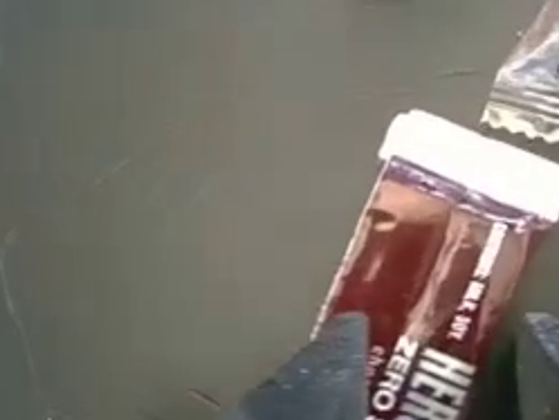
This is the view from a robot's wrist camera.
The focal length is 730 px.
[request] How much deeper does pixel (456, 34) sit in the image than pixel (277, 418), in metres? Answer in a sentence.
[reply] It's 0.053 m farther away.
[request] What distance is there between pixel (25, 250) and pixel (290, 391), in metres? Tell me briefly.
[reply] Somewhere around 0.073 m.
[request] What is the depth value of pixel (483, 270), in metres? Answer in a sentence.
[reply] Pixel (483, 270) sits about 0.115 m away.
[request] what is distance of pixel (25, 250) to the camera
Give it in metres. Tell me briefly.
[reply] About 0.133 m.
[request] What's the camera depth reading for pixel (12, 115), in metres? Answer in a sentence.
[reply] Pixel (12, 115) sits about 0.139 m away.
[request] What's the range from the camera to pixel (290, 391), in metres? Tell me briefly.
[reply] Estimated at 0.078 m.
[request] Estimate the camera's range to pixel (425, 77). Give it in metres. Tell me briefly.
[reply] Approximately 0.125 m.
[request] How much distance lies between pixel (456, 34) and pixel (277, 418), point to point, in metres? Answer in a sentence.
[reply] I get 0.080 m.
